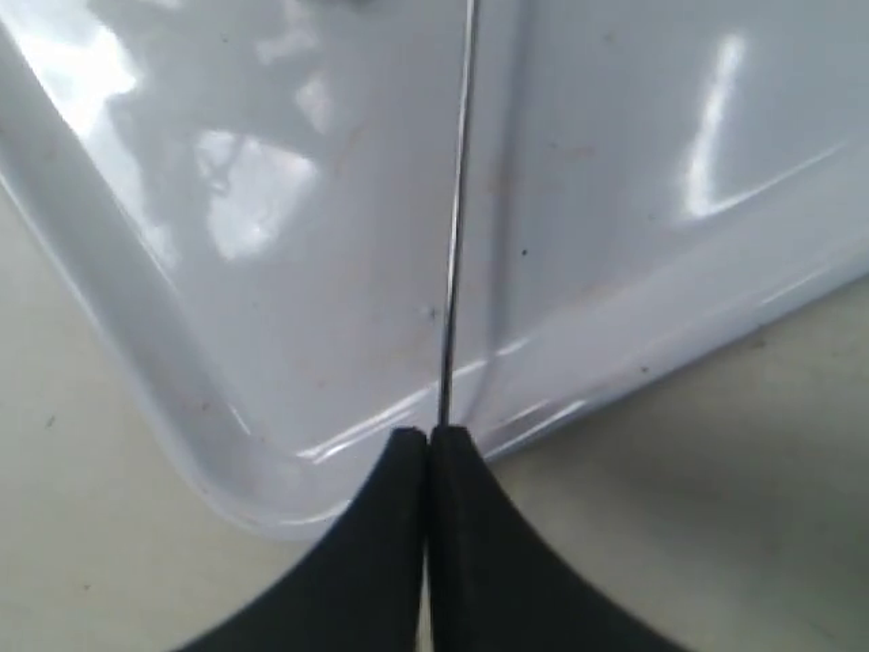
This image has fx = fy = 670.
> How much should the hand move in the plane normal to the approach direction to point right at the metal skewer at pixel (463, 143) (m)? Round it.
Move 0.01 meters right and 0.05 meters up.
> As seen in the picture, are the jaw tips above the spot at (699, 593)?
Yes.
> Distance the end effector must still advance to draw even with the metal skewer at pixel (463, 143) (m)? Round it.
The metal skewer at pixel (463, 143): 0.04 meters.
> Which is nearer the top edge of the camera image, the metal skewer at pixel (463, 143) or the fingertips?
The metal skewer at pixel (463, 143) is nearer the top of the camera image than the fingertips.
